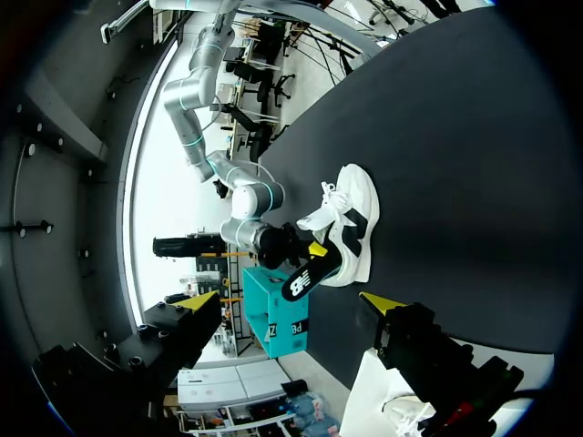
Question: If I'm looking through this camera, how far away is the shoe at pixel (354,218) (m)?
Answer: Approx. 0.40m

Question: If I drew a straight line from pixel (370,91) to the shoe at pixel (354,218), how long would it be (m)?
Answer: Approx. 0.35m

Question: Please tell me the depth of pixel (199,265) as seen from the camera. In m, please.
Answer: Approx. 2.71m

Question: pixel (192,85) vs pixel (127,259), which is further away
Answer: Pixel (127,259)

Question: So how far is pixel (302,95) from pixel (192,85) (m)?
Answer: Approx. 2.39m

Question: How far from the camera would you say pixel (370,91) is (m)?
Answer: Approx. 0.39m

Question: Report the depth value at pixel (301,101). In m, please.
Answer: Approx. 2.32m

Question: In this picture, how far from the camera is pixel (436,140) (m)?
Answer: Approx. 0.26m

